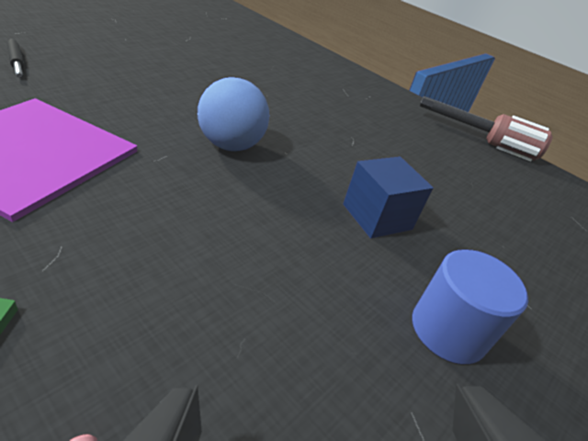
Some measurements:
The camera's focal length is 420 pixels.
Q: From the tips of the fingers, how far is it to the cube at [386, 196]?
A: Roughly 118 mm.
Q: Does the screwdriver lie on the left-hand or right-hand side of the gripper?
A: Right.
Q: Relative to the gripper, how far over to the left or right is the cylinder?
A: Right by 54 mm.
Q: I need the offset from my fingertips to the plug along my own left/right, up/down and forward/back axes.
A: Left by 203 mm, up by 116 mm, forward by 201 mm.
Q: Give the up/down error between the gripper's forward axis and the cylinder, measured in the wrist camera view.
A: Up by 9 mm.
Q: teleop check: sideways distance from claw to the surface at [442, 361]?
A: Right by 51 mm.
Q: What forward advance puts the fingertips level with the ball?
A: Roughly 141 mm.
